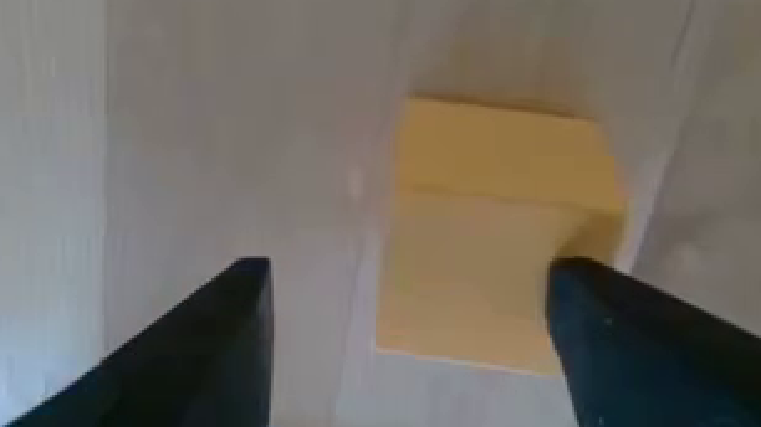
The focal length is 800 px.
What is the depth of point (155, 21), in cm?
12.0
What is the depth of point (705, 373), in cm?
7.0
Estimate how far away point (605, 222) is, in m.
0.10
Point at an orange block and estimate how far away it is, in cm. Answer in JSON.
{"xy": [511, 199], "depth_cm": 10.2}
